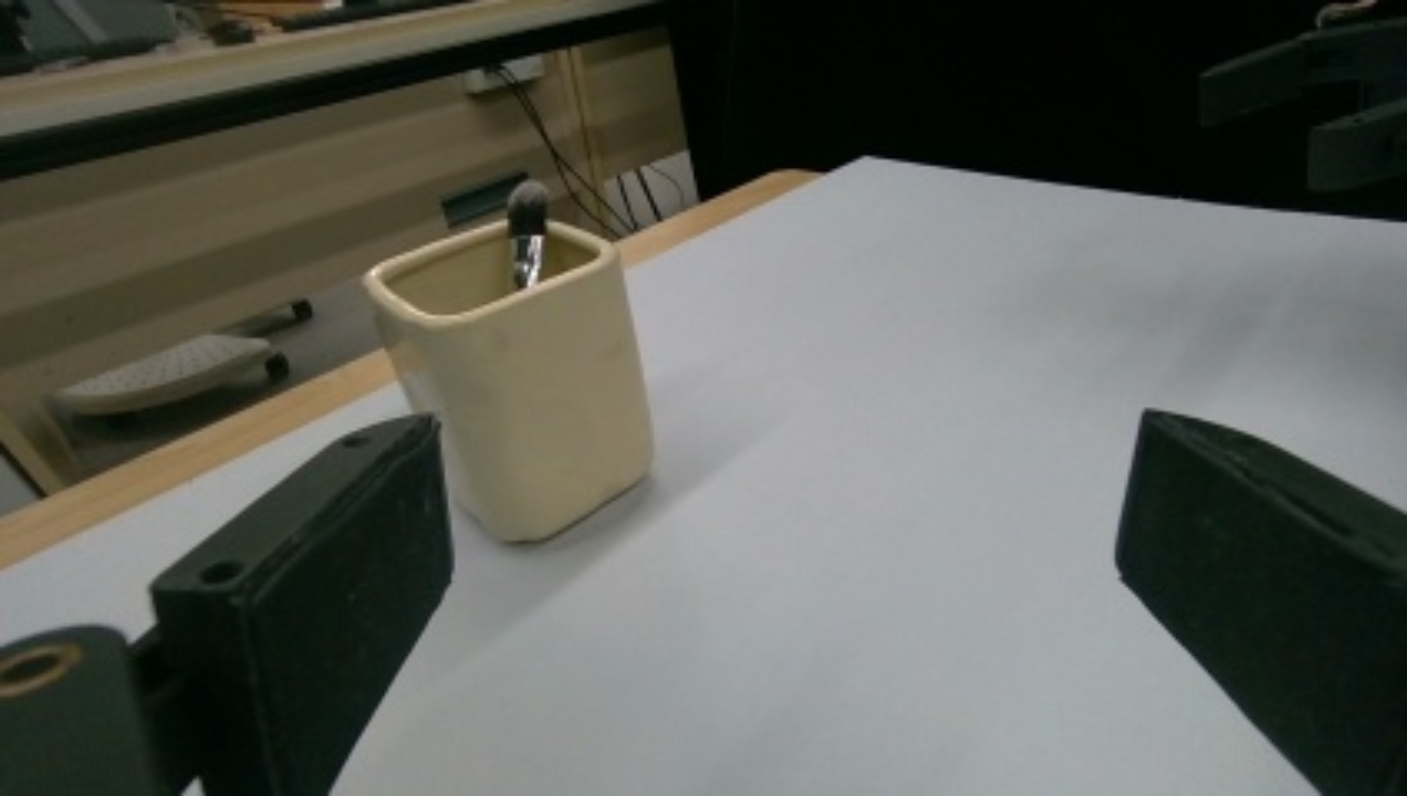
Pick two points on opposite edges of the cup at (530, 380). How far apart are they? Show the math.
Physical size ~ 12.8 cm
Endpoints: (476, 231), (580, 517)
Size in the image = sqrt((580 - 476)**2 + (517 - 231)**2) = 304 px
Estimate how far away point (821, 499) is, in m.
0.30
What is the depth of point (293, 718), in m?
0.06
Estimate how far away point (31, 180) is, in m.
1.05
